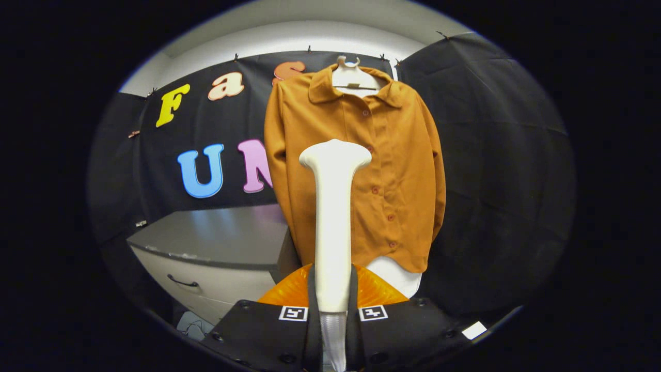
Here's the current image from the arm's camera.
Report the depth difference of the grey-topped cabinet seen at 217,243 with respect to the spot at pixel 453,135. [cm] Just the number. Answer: -37.8
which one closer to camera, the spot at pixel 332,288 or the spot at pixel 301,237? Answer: spot at pixel 332,288
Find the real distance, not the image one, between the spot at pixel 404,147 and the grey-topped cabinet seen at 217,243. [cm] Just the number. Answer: 46.5
